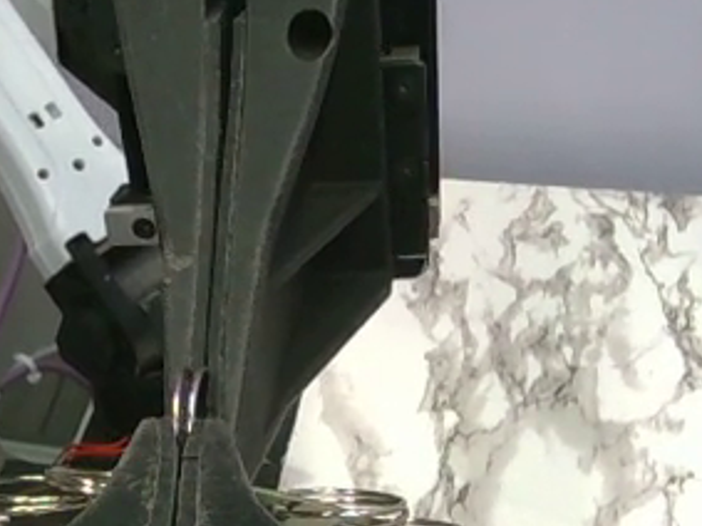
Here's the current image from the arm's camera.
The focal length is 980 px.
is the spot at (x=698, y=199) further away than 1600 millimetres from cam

no

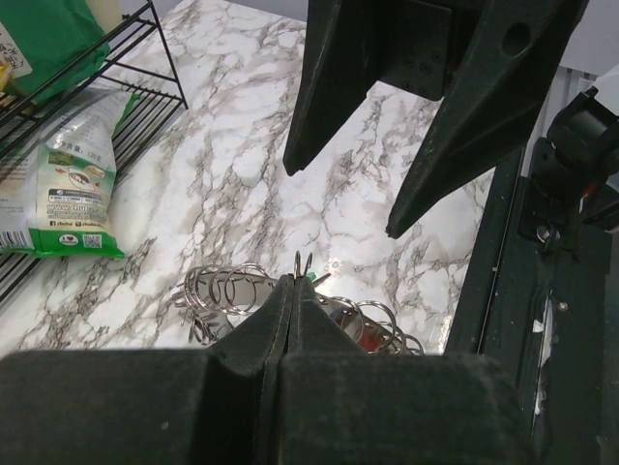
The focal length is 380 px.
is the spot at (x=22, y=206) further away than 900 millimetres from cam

no

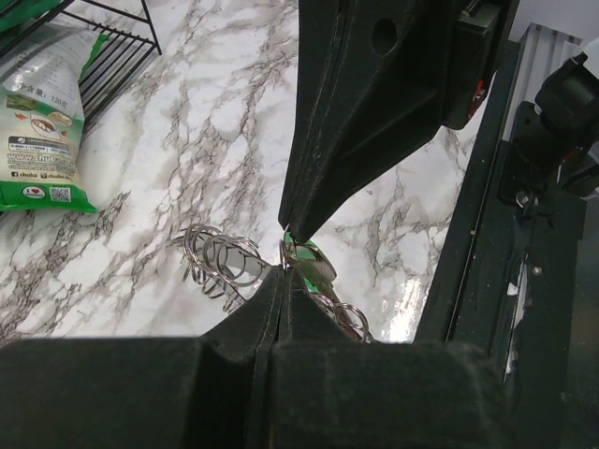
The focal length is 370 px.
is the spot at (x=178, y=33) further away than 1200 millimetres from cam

no

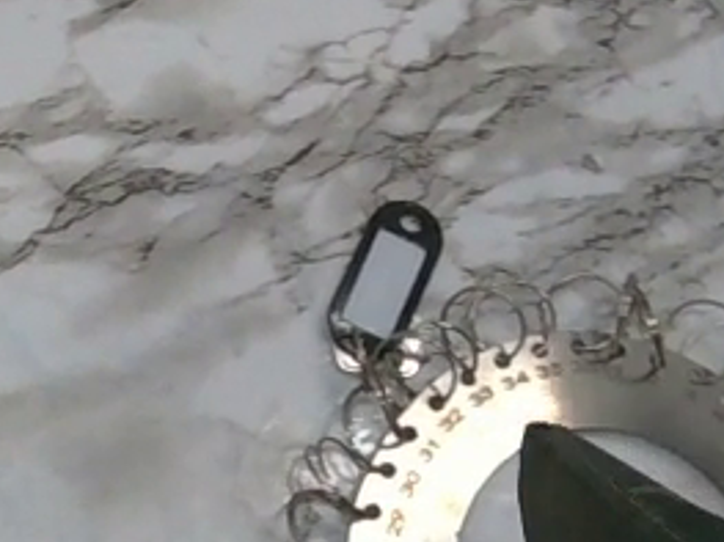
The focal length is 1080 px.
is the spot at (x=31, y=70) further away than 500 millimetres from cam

no

